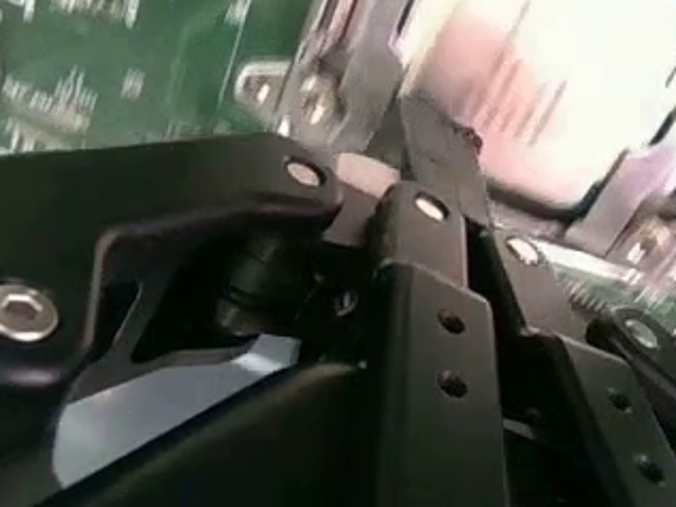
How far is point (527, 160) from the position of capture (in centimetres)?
15.8

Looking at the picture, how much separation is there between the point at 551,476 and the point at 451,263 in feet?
0.106

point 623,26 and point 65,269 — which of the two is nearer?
point 65,269

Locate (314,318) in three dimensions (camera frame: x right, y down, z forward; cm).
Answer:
(-0.3, 0.9, 11.7)

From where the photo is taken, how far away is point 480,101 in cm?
15.3

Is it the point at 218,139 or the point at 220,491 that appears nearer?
the point at 220,491

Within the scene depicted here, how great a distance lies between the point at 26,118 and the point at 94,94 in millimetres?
20

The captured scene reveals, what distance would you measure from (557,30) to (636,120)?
22mm

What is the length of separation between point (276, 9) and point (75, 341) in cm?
10.3

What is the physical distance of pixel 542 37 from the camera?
0.472 ft

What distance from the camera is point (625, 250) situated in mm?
167

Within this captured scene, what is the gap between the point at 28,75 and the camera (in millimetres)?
184

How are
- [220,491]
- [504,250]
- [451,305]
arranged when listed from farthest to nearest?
1. [504,250]
2. [451,305]
3. [220,491]

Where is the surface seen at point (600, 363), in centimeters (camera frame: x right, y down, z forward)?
(3.2, 1.3, 10.3)

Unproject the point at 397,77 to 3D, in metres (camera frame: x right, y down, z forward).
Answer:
(0.011, -0.033, 0.156)

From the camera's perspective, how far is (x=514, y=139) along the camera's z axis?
156 millimetres

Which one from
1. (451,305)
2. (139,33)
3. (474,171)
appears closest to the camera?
(451,305)

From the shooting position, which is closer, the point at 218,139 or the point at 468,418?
the point at 468,418

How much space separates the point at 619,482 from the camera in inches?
3.27

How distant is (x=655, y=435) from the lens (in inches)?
3.69

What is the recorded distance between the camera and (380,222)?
120 millimetres

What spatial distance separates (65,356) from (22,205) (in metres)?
0.020

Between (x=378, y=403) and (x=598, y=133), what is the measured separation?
9.1 cm
